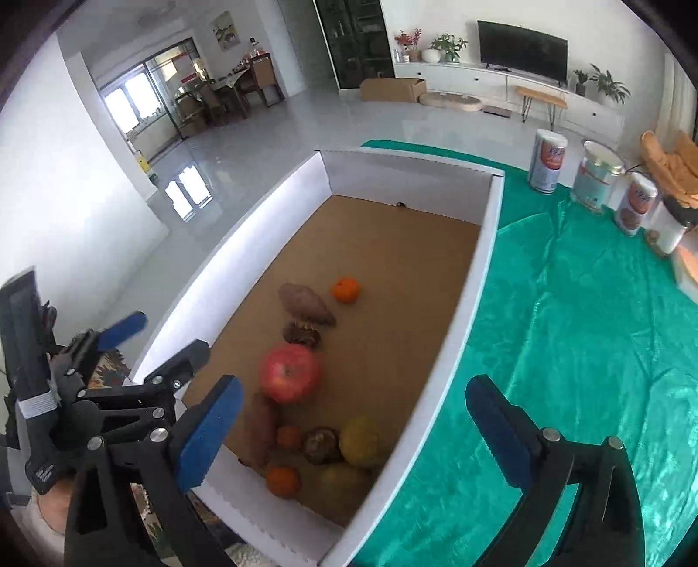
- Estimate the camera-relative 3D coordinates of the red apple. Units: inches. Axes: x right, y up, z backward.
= (-2.5, -2.9, -10.3)
